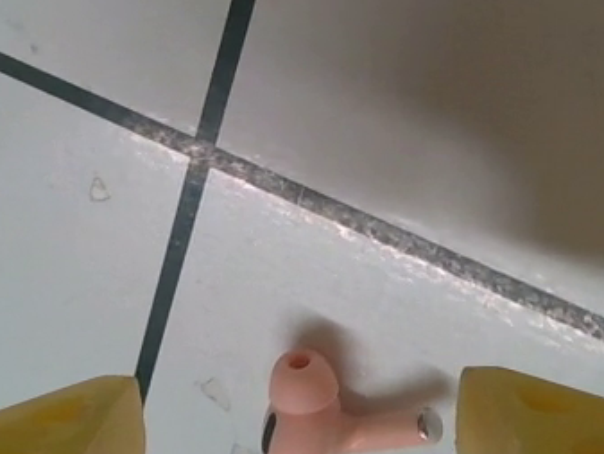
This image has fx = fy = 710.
tool tip to the earbud at x=307, y=431 along axis ... 2 cm
Image-frame vertical shift to point the jaws at the earbud at x=307, y=431 ... Down
